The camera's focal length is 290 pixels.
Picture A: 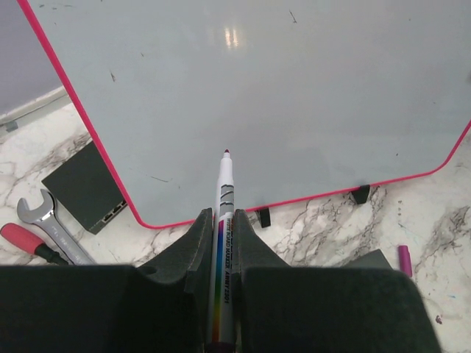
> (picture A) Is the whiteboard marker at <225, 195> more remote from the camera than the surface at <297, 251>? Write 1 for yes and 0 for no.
0
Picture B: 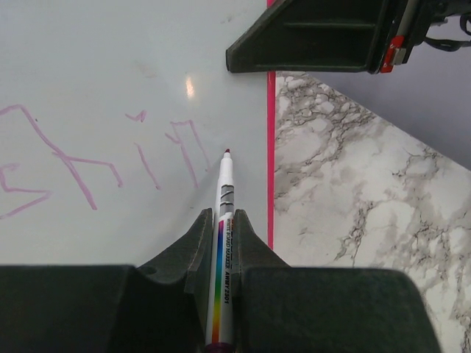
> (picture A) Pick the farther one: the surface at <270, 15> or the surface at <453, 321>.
surface at <453, 321>
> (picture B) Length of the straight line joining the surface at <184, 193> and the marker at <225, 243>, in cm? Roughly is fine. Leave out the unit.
10
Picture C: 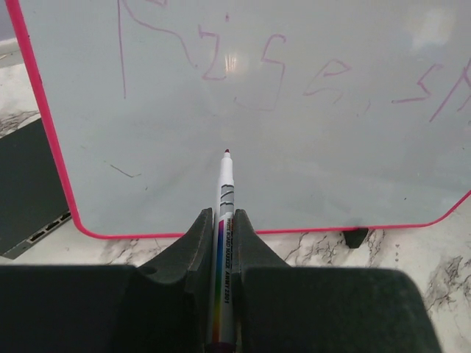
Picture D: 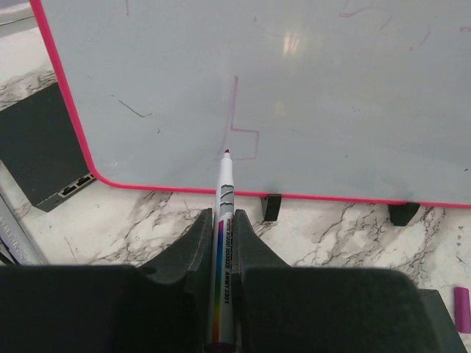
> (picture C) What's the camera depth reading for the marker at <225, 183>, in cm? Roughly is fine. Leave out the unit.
16
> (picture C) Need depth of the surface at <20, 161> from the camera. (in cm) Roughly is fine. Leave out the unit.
27
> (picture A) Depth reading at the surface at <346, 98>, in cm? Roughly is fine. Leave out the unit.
29
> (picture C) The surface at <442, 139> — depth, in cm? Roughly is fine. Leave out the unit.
26
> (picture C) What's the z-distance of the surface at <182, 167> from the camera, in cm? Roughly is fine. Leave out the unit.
23
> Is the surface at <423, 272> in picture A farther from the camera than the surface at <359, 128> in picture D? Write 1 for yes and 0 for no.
1
